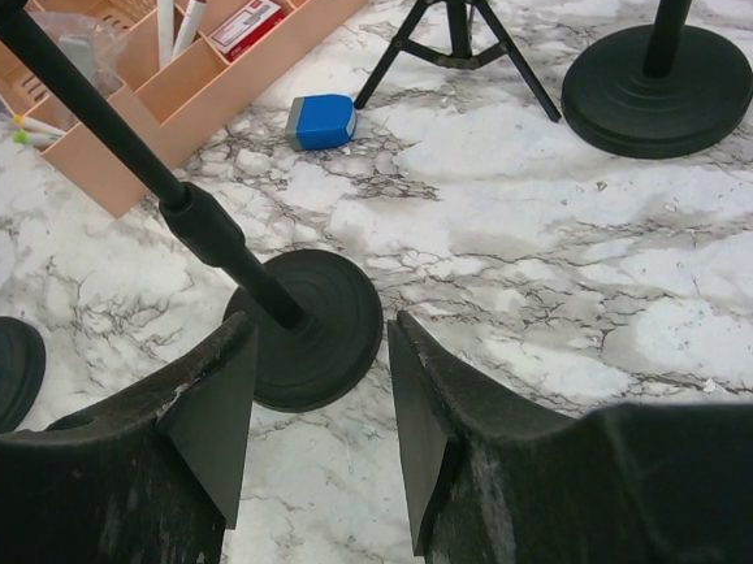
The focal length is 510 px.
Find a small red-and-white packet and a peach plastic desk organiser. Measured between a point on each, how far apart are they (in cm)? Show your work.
Small red-and-white packet: pixel (245, 26), depth ≈ 46.1 cm
Peach plastic desk organiser: pixel (245, 90), depth ≈ 45.9 cm
Offset across the image ≈ 5.9 cm
Depth offset = 46.1 - 45.9 = 0.2 cm
Straight-line distance = √(offset across the image² + depth offset²) = √(5.9² + 0.2²) = 5.9 cm
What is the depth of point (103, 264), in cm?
42.6
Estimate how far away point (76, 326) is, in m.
0.401
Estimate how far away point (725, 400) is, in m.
0.250
